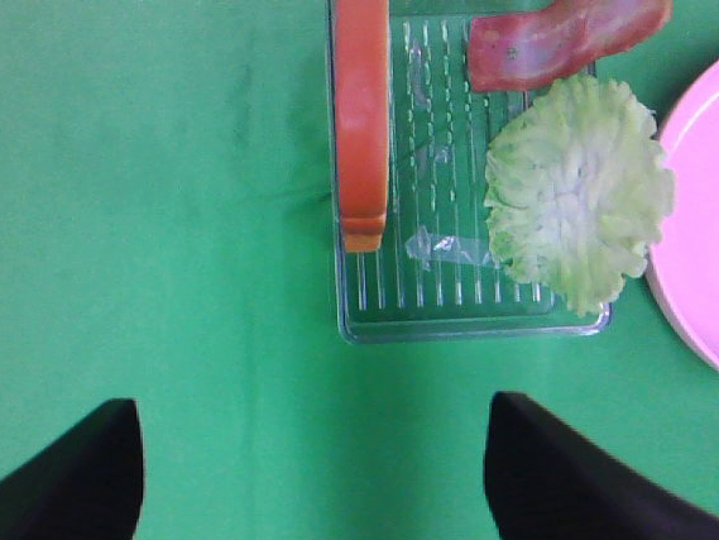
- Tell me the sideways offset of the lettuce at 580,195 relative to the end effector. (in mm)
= right by 141
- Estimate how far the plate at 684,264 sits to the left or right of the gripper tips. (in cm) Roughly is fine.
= right by 21
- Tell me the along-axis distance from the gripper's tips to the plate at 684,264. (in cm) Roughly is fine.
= 23
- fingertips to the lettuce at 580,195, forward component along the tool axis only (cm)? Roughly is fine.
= 21
